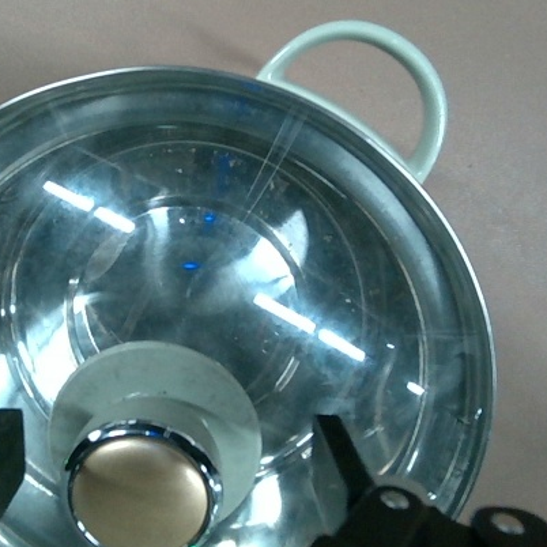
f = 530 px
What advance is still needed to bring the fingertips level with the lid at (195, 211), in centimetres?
10.2cm
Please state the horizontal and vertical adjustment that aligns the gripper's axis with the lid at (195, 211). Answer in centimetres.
0.7cm to the right and 7.0cm up
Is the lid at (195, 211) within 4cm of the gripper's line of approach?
no
